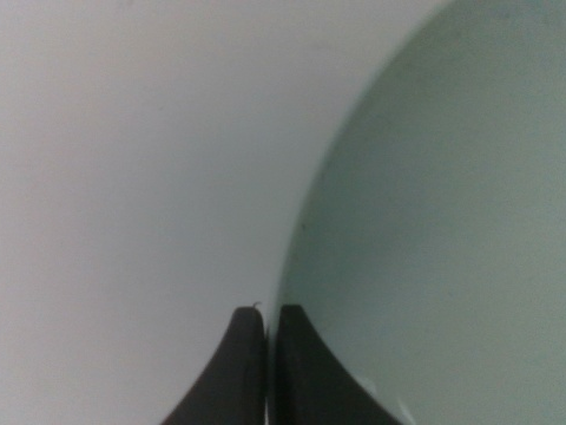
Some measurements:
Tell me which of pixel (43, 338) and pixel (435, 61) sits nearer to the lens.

pixel (435, 61)

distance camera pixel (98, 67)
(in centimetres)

19.1 centimetres

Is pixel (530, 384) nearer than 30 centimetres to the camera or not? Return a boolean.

true

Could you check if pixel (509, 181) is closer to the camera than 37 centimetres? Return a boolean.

true

